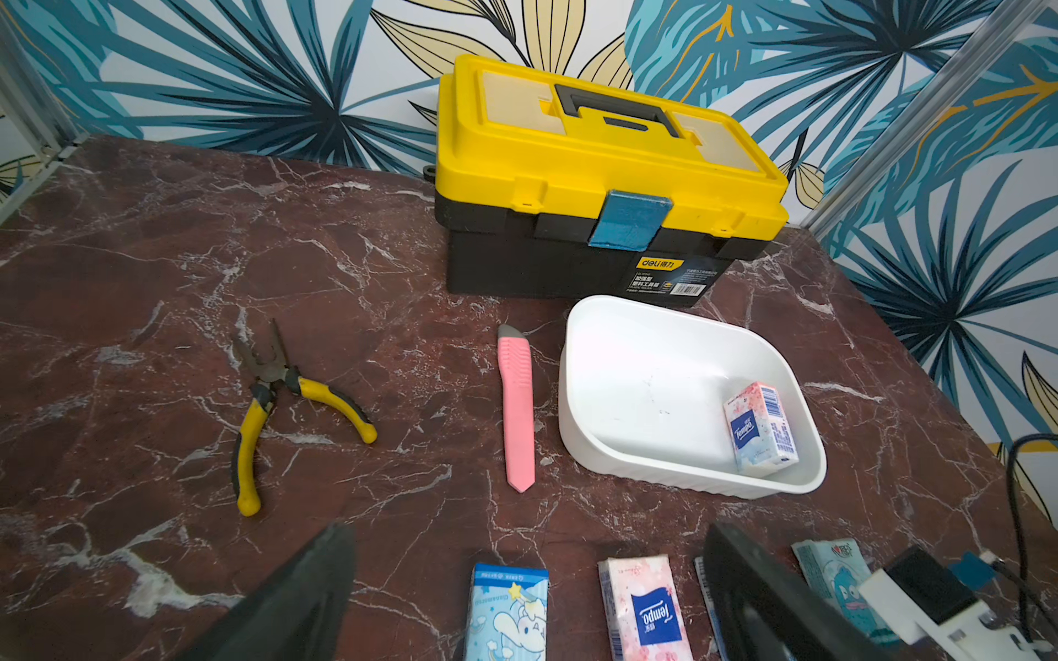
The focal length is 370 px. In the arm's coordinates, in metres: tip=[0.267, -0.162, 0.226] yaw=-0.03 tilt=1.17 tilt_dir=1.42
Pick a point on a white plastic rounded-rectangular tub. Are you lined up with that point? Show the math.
White plastic rounded-rectangular tub: pixel (658, 367)
Going straight down, the gripper lands at: (441, 611)
Offset right in the picture ≈ 0.214 m
Offset up in the picture ≈ 0.217 m
Picture right, in the arm's axes = (cos(yaw), sin(yaw)) = (cos(-0.03), sin(-0.03)) = (1.000, -0.030)
Picture up, in the arm's axes = (-sin(yaw), cos(yaw)) = (0.030, 1.000)
Move = offset right × picture right + offset up × picture up = 0.214 × (1.000, -0.030) + 0.217 × (0.030, 1.000) = (0.221, 0.211) m
Target = tip + move = (0.267, -0.162) + (0.221, 0.211) = (0.488, 0.049) m
Distance to move = √(0.221² + 0.211²) = 0.306 m
Lined up (within 0.02 m)? 0.306 ≥ 0.02, so no
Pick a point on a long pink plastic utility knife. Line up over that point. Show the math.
Long pink plastic utility knife: pixel (515, 407)
Going straight down, the gripper lands at: (441, 611)
Offset right in the picture ≈ 0.047 m
Offset up in the picture ≈ 0.146 m
Picture right, in the arm's axes = (cos(yaw), sin(yaw)) = (cos(-0.03), sin(-0.03)) = (1.000, -0.030)
Picture up, in the arm's axes = (-sin(yaw), cos(yaw)) = (0.030, 1.000)
Move = offset right × picture right + offset up × picture up = 0.047 × (1.000, -0.030) + 0.146 × (0.030, 1.000) = (0.051, 0.145) m
Target = tip + move = (0.267, -0.162) + (0.051, 0.145) = (0.318, -0.017) m
Distance to move = √(0.051² + 0.145²) = 0.154 m
Lined up before the move (within 0.02 m)? 0.154 ≥ 0.02, so no
